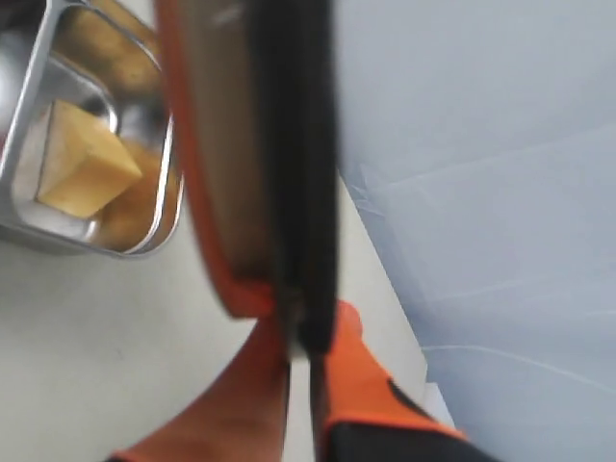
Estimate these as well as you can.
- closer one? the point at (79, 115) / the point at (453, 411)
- The point at (79, 115)
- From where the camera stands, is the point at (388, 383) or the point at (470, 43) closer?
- The point at (388, 383)
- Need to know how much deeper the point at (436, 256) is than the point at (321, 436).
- 65.3 cm
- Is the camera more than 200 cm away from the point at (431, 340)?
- No
